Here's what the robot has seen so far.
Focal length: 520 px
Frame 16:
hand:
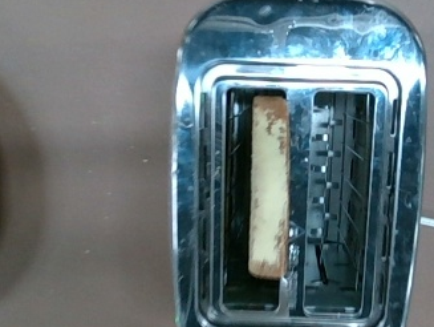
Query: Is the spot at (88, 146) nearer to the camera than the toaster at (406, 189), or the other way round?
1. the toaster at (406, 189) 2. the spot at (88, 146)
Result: 1
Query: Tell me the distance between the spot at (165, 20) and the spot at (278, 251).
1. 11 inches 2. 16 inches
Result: 1
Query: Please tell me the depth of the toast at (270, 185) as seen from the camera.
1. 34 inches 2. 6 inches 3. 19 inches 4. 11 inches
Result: 4
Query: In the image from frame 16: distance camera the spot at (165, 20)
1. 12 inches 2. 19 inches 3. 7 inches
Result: 2
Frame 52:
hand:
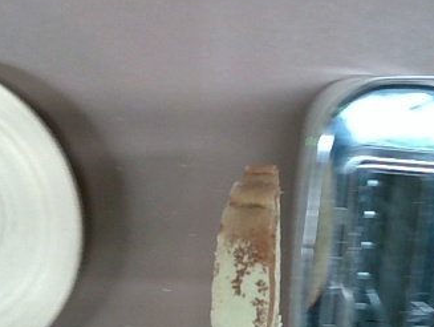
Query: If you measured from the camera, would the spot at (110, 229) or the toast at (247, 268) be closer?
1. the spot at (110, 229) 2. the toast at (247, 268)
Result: 2
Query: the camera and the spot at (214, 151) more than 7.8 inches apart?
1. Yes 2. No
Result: 1
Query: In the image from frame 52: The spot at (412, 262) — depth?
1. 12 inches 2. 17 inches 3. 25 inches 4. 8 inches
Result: 1
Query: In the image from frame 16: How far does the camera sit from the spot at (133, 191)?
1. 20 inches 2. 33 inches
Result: 1
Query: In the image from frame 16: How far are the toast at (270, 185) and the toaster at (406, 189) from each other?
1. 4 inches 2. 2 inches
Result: 1
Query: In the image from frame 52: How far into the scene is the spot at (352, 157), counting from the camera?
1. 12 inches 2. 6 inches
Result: 1
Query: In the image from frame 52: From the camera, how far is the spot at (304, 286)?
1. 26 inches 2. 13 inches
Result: 2
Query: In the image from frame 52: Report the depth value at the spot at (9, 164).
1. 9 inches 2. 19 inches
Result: 2
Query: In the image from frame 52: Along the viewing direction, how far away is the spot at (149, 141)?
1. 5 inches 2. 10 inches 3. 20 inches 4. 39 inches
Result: 3
